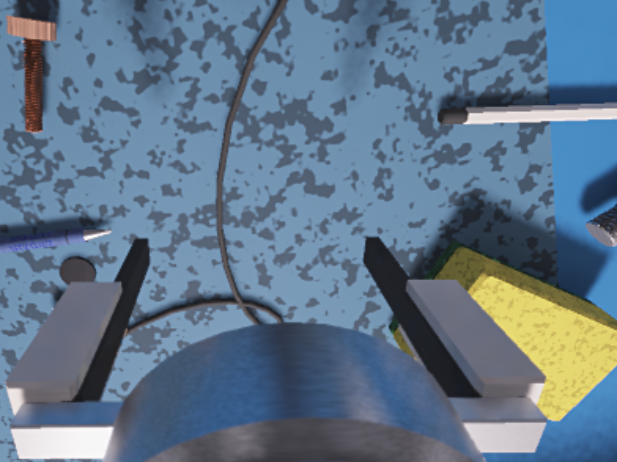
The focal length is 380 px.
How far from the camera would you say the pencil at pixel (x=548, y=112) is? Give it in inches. roughly 8.1 in
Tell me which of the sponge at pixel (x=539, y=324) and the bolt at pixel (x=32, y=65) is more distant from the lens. the sponge
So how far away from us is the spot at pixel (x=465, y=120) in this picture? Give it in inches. roughly 7.8 in
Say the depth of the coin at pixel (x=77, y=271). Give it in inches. roughly 7.9 in
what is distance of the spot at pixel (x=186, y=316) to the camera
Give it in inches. roughly 9.2 in
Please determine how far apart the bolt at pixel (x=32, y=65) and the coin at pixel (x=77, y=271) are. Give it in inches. roughly 4.6 in
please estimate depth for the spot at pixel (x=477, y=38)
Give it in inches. roughly 7.4 in
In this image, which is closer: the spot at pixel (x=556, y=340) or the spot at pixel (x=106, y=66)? the spot at pixel (x=106, y=66)
